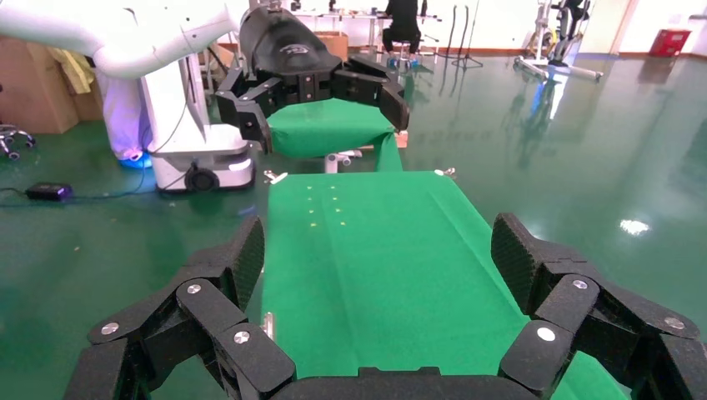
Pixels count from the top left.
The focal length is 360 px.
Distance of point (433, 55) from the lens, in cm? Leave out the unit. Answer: 453
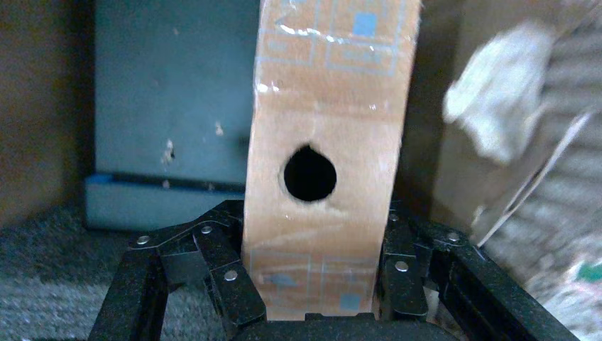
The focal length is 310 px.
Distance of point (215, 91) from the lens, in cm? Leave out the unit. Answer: 25
